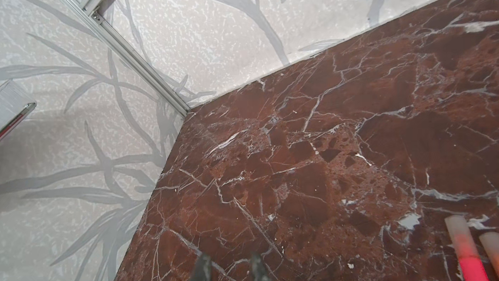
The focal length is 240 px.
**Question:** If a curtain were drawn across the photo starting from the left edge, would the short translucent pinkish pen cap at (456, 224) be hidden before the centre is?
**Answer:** no

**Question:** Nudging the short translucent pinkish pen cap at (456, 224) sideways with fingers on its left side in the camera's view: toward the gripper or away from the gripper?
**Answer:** away from the gripper

